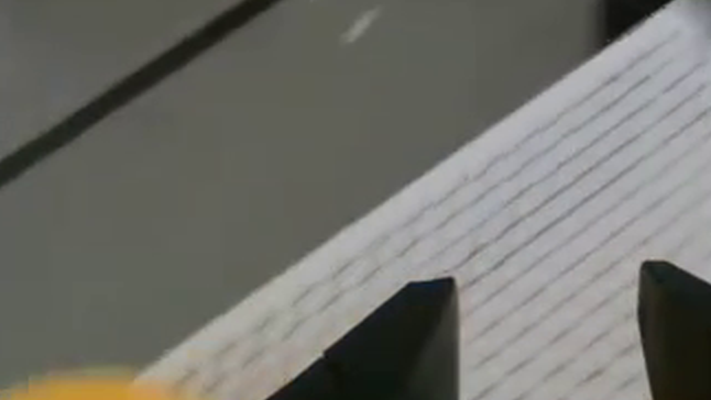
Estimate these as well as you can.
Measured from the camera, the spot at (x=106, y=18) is 1.89 m away.
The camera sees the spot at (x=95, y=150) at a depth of 1.71 m.
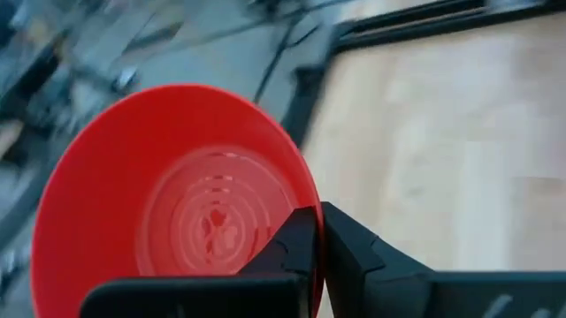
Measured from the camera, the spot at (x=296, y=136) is 0.54 m away.
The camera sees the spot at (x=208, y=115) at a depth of 0.13 m.
